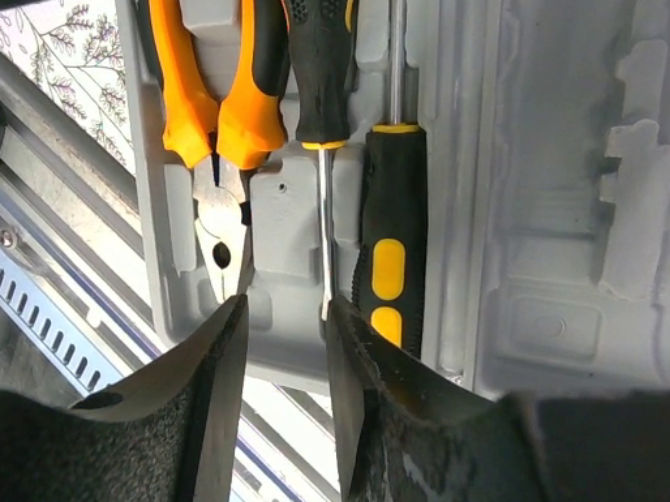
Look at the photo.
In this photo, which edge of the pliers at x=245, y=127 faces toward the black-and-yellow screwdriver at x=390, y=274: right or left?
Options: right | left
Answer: right
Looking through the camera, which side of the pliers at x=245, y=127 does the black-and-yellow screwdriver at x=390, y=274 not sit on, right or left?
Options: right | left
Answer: left
